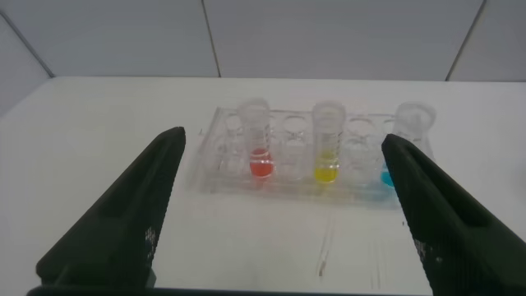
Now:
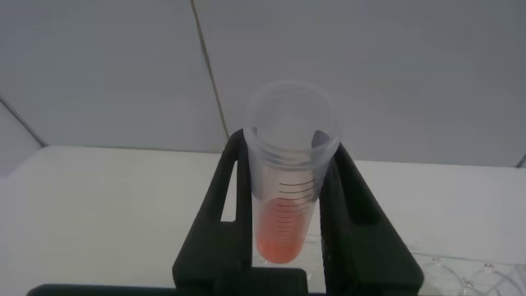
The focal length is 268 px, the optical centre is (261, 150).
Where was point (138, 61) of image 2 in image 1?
out of view
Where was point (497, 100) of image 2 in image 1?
[426, 20]
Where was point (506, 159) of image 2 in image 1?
[437, 75]
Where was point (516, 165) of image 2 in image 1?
[445, 79]
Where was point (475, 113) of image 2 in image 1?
[411, 32]
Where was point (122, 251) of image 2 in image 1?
[131, 143]
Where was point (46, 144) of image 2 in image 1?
[54, 75]
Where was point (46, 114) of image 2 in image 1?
[55, 43]
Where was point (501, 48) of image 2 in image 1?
out of view
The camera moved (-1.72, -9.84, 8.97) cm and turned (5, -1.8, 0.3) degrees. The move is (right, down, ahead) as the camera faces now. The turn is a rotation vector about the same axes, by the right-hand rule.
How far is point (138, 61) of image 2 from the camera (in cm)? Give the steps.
In image 1: out of view, so can't triangulate
Depth ≈ 34.8 cm
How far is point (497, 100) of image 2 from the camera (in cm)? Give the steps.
In image 1: (426, 20)
Lens distortion: small
With the camera's turn undone = (426, 20) rotated by (-5, 1.8, -0.3) degrees = (431, 45)
Shift in x = 431 − 497 = -66 px
Pixels from centre = 431 − 261 = 170 px
Depth = (focal length × move right − pixels from centre × move ahead) ÷ shift = (268 × (-1.72) − 170 × 8.97) ÷ (-66) = (-460.96 − 1524.9) ÷ (-66) = -1985.86 ÷ (-66) = 30.1 cm
